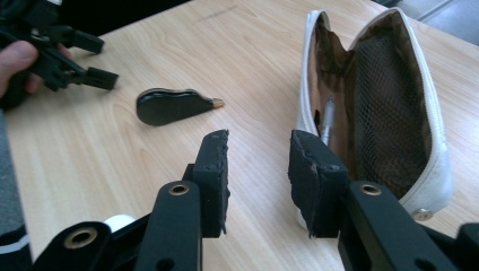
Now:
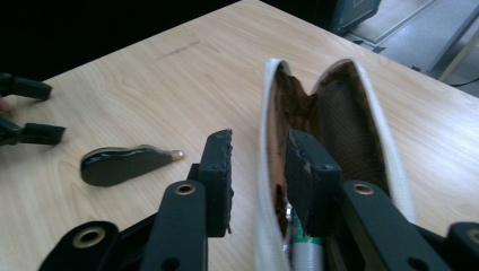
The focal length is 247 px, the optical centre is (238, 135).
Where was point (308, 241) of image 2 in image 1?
hidden
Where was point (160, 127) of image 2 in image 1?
[202, 80]
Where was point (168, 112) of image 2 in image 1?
[209, 67]
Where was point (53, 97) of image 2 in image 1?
[105, 52]
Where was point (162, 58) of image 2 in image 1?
[201, 20]
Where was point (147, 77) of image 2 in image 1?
[188, 37]
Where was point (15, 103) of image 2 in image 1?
[74, 55]
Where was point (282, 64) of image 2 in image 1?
[323, 17]
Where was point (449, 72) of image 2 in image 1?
out of view
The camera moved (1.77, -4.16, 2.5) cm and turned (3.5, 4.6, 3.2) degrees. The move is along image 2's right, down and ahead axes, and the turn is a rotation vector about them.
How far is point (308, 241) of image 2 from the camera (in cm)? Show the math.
Same point in image 1: hidden, so can't triangulate
Estimated depth ~ 19.8 cm
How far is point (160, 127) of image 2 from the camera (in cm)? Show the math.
Same point in image 1: (202, 80)
Lens distortion: small
Corrected for the turn = (202, 80) rotated by (-3.5, -4.6, -3.2) degrees = (179, 98)
Parallax in y = 98 - 127 = -29 px
Pixels from centre = 98 - 135 = -37 px
Depth = (focal length * move down - pixels from centre * move ahead) / parallax = (247 * (-4.16) - (-37) * 2.5) / (-29) = (-1027.52 - (-92.5)) / (-29) = -935.02 / (-29) = 32.2 cm
